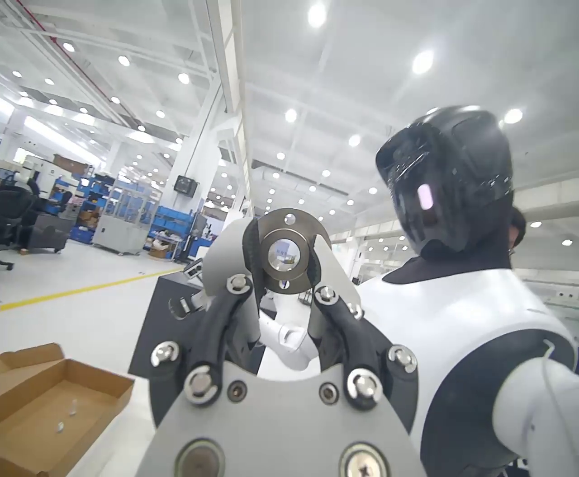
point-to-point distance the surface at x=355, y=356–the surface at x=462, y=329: 22.5 cm.
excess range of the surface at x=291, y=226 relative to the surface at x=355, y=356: 6.5 cm.
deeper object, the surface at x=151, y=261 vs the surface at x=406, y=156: The surface at x=151, y=261.
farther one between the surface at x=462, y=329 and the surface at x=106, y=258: The surface at x=106, y=258.
